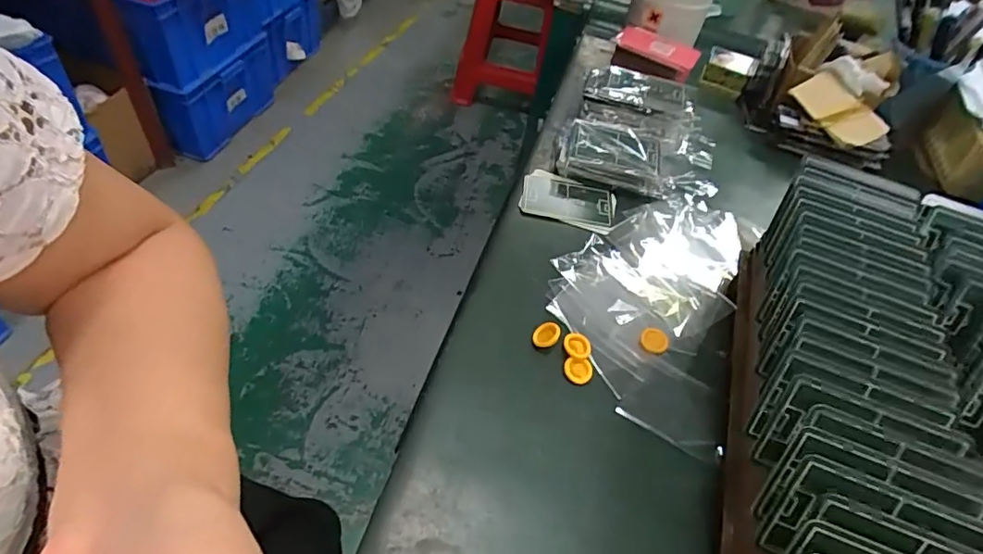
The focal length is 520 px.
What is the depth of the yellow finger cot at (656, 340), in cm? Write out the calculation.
Edge pixels: (638, 340), (669, 340)
Physical size ~ 2.3 cm
Size in pixels = 669 - 638 = 31 px
Distance = focal length * physical size / size in pixels = 520 * 2.3 / 31 = 38.6 cm
